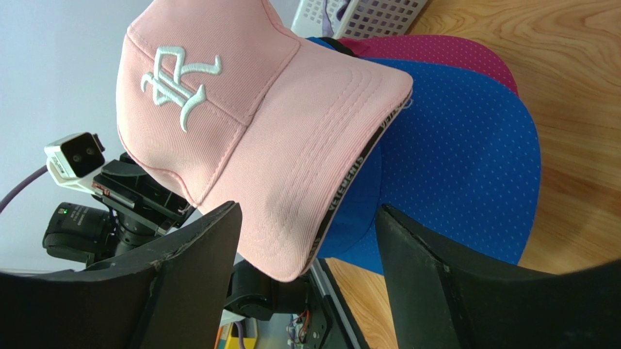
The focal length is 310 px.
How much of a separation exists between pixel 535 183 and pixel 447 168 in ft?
0.124

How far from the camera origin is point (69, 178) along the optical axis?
0.327 metres

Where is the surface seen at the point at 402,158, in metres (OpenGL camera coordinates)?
(0.052, 0.008, -0.167)

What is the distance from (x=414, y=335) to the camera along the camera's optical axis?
0.092 m

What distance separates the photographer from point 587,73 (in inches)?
8.33

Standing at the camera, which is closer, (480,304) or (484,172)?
(480,304)

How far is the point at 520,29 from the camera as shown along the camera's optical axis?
265 mm

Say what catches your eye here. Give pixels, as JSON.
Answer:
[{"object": "magenta cap", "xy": [451, 55]}]

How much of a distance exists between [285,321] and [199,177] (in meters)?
0.568

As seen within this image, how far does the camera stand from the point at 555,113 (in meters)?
0.226

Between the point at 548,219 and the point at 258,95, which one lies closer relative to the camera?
the point at 258,95

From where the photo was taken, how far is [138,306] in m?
0.064

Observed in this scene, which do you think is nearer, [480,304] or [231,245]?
[480,304]

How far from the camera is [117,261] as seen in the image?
0.255 feet

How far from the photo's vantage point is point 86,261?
38.0cm

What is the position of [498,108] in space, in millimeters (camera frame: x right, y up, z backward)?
(92, 31, -149)

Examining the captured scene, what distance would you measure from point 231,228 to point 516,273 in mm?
104

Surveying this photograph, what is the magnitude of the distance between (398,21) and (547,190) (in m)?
0.281
